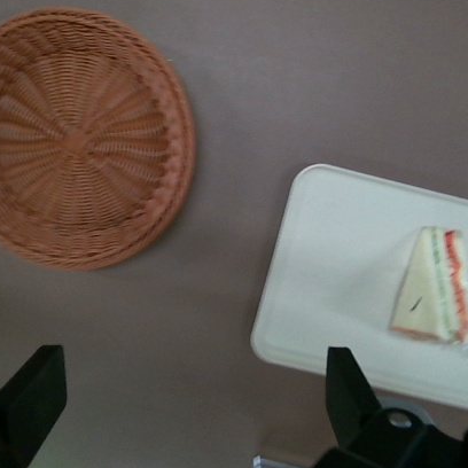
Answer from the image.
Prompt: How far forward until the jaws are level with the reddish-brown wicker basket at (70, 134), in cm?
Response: 39.2 centimetres

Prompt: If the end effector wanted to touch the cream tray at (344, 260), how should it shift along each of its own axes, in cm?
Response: right: 15.7 centimetres; down: 8.0 centimetres; forward: 39.2 centimetres

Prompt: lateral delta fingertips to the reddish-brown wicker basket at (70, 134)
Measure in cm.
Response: left: 18.1 centimetres

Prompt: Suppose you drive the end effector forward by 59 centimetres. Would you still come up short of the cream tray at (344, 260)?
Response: no

